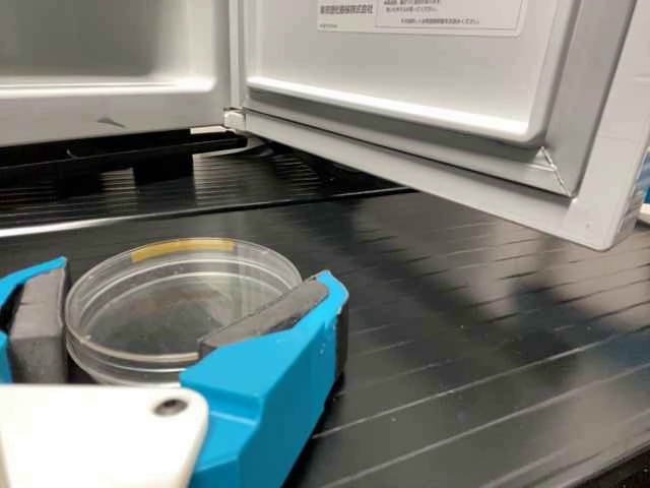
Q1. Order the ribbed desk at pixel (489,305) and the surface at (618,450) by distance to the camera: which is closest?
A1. The surface at (618,450)

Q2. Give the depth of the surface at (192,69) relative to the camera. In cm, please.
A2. Approx. 44 centimetres

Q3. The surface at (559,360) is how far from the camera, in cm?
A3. Approx. 20 centimetres

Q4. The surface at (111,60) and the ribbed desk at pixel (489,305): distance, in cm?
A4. Approx. 50 centimetres

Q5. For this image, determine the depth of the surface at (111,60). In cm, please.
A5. Approx. 53 centimetres

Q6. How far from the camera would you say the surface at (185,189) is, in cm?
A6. Approx. 38 centimetres

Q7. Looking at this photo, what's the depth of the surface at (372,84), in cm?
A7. Approx. 29 centimetres

